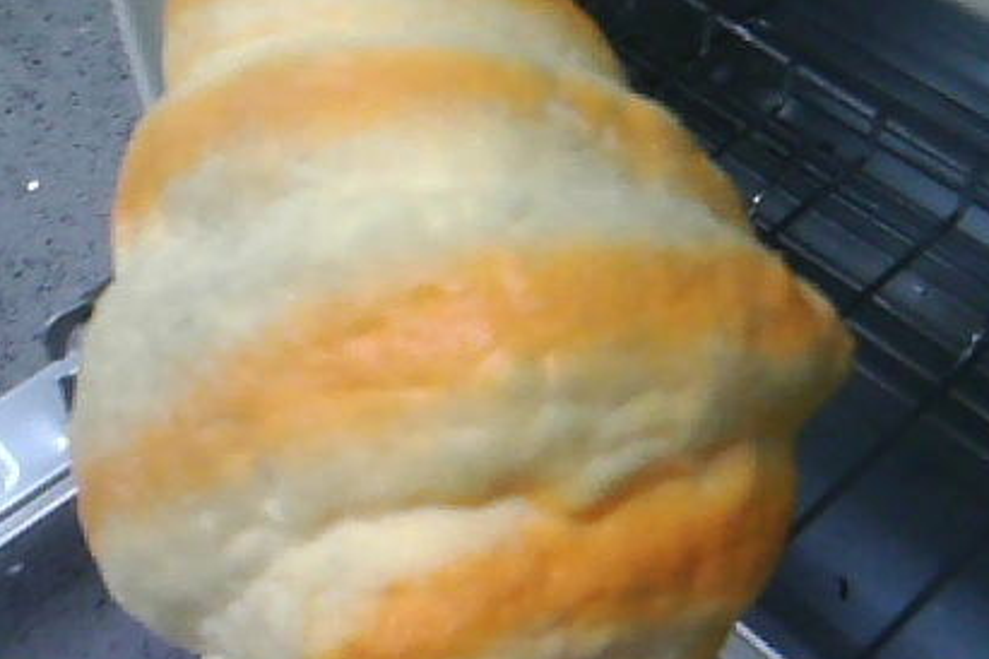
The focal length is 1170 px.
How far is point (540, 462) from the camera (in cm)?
10.0
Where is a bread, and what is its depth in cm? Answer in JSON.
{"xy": [455, 371], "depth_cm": 9.9}
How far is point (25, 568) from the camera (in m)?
0.260
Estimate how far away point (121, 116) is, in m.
0.388
